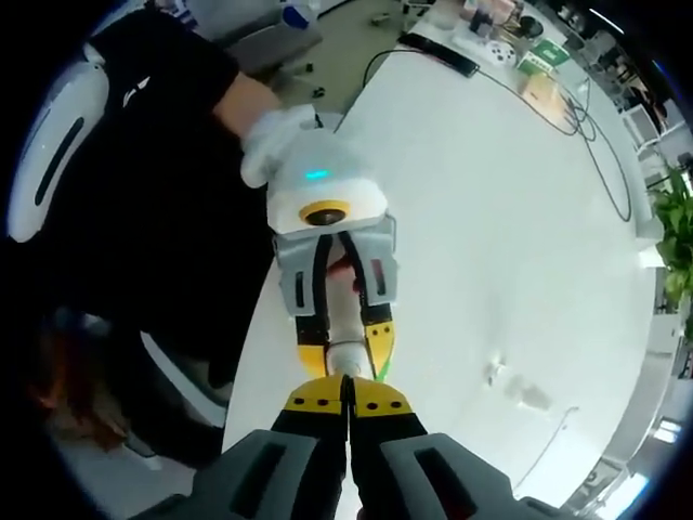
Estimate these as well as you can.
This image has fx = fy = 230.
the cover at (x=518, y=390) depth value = 0.18 metres
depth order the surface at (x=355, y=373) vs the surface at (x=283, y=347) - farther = The surface at (x=283, y=347)
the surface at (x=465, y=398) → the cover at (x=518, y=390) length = 0.07 metres
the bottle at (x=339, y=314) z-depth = 0.23 metres
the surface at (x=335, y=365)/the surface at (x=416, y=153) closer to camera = The surface at (x=335, y=365)
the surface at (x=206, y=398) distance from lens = 0.26 metres
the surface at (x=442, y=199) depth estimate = 0.25 metres
